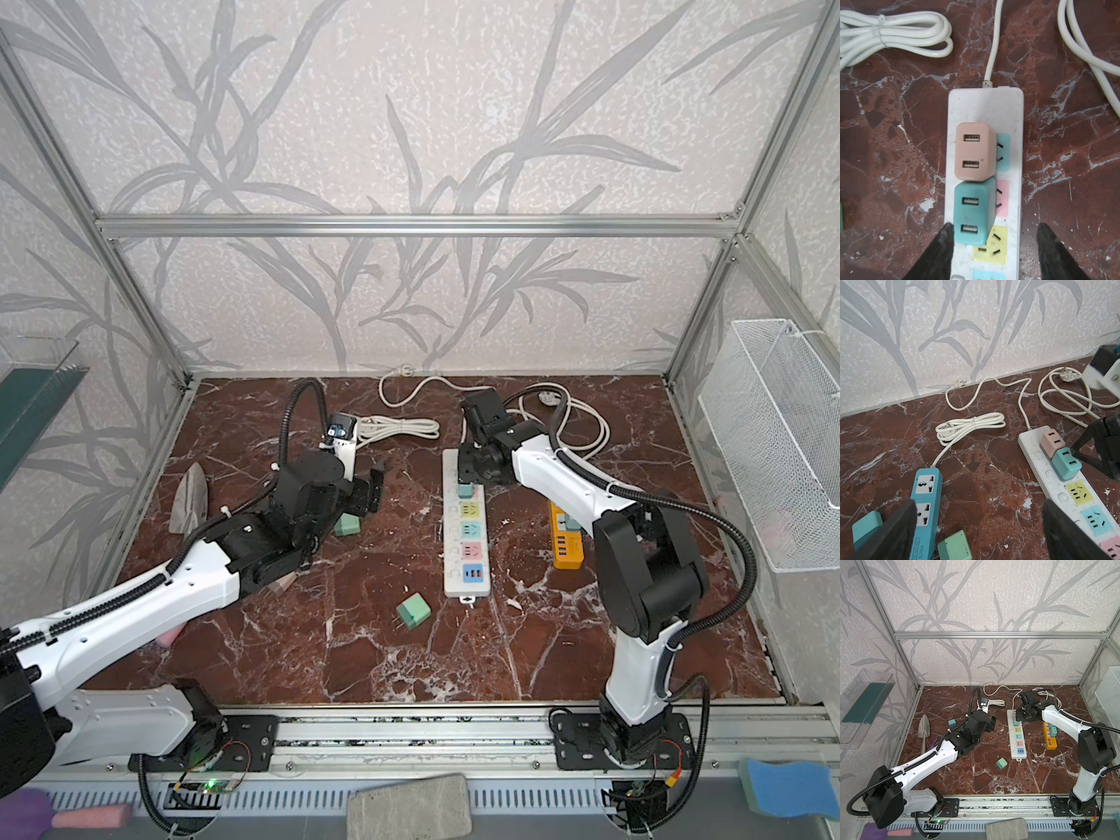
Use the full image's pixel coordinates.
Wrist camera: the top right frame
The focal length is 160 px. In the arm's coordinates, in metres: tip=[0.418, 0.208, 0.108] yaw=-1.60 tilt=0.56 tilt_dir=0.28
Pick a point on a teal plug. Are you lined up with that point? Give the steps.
Teal plug: at (973, 211)
Where the gripper would land: (1004, 197)
Error right in the picture ≈ -0.017 m
Error up in the picture ≈ 0.003 m
Picture right, in the arm's axes = (cos(yaw), sin(yaw)) = (cos(-1.60), sin(-1.60)) = (-0.029, -1.000)
Picture up, in the arm's axes = (-sin(yaw), cos(yaw)) = (1.000, -0.029)
Move = error right × picture right + error up × picture up = -0.017 × (-0.029, -1.000) + 0.003 × (1.000, -0.029) = (0.003, 0.017) m
Target = tip + move = (0.418, 0.208) + (0.003, 0.017) = (0.421, 0.225) m
Distance to move = √(0.003² + 0.017²) = 0.017 m
Lined up (within 0.02 m)? 0.017 < 0.02, so yes
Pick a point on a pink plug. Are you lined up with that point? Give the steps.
Pink plug: at (975, 152)
Where the gripper would land: (1004, 197)
Error right in the picture ≈ -0.015 m
Error up in the picture ≈ 0.043 m
Picture right, in the arm's axes = (cos(yaw), sin(yaw)) = (cos(-1.60), sin(-1.60)) = (-0.029, -1.000)
Picture up, in the arm's axes = (-sin(yaw), cos(yaw)) = (1.000, -0.029)
Move = error right × picture right + error up × picture up = -0.015 × (-0.029, -1.000) + 0.043 × (1.000, -0.029) = (0.043, 0.014) m
Target = tip + move = (0.418, 0.208) + (0.043, 0.014) = (0.461, 0.222) m
Distance to move = √(0.043² + 0.014²) = 0.045 m
Lined up (within 0.02 m)? 0.045 ≥ 0.02, so no
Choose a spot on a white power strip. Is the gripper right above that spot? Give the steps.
White power strip: at (986, 102)
Where the gripper would land: (1004, 197)
Error right in the picture ≈ -0.018 m
Error up in the picture ≈ 0.089 m
Picture right, in the arm's axes = (cos(yaw), sin(yaw)) = (cos(-1.60), sin(-1.60)) = (-0.029, -1.000)
Picture up, in the arm's axes = (-sin(yaw), cos(yaw)) = (1.000, -0.029)
Move = error right × picture right + error up × picture up = -0.018 × (-0.029, -1.000) + 0.089 × (1.000, -0.029) = (0.090, 0.015) m
Target = tip + move = (0.418, 0.208) + (0.090, 0.015) = (0.508, 0.223) m
Distance to move = √(0.090² + 0.015²) = 0.091 m
Lined up (within 0.02 m)? 0.091 ≥ 0.02, so no
